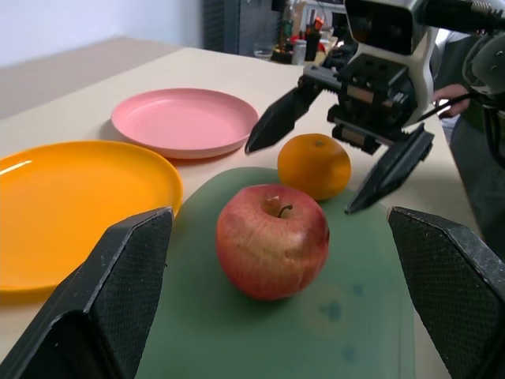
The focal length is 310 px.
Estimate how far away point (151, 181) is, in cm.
31.7
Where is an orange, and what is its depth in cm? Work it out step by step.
Pixel: (313, 165)
Edge pixels: (281, 148), (348, 181)
Span in pixels = sqrt((348 - 281)^2 + (181 - 148)^2) = 75 px
Physical span ≈ 7.2 cm
Distance from the camera = focal length * physical span / span in pixels = 310 * 7.2 / 75 = 29.8 cm
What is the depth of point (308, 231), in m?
0.188
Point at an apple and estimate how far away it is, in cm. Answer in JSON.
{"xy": [271, 241], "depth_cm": 17.9}
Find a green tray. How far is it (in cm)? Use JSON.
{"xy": [347, 317], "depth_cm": 21.4}
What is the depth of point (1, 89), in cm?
48.7
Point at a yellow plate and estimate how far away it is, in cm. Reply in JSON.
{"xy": [71, 205], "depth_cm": 28.2}
